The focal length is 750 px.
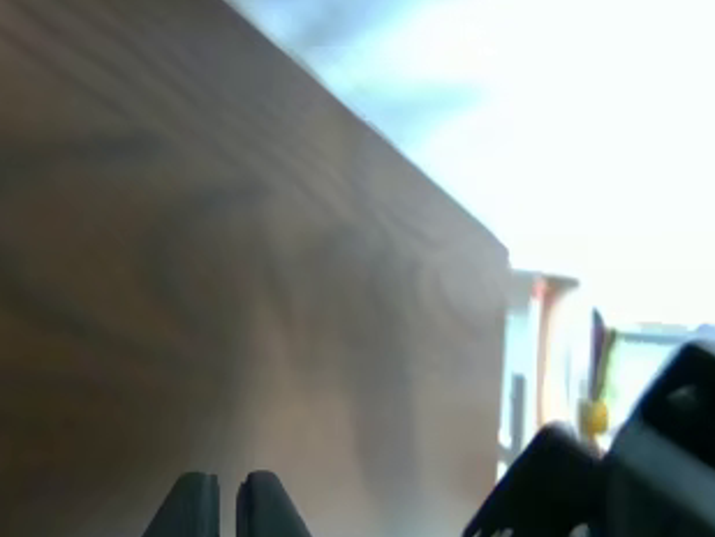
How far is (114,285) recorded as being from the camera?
238mm

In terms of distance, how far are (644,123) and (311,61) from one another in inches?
10.08

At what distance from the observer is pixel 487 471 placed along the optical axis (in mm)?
941

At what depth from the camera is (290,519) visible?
3.14 inches

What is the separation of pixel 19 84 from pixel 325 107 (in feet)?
0.755

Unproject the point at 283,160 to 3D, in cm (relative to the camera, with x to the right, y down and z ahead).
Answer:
(-3.7, -5.2, 35.9)

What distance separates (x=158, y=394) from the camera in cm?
26.6

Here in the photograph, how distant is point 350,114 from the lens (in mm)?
446

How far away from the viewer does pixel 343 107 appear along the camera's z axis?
17.27 inches

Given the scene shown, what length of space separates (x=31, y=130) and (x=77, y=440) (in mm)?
97

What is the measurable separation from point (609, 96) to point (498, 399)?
56.8 centimetres

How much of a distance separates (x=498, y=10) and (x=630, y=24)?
75 mm

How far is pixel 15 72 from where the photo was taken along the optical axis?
19.2cm

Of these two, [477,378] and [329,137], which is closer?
[329,137]

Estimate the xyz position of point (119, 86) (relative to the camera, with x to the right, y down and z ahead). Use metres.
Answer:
(-0.078, -0.060, 0.236)

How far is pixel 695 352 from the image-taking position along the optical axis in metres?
0.290

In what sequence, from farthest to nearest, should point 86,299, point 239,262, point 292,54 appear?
point 292,54 → point 239,262 → point 86,299

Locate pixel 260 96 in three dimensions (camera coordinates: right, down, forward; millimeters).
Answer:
(-45, -78, 334)

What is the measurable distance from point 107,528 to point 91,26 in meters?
0.163

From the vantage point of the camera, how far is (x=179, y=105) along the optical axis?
10.70 inches

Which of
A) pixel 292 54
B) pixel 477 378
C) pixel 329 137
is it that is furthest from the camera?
pixel 477 378

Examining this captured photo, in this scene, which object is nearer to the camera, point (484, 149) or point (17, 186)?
point (17, 186)

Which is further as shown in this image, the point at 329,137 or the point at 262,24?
the point at 329,137
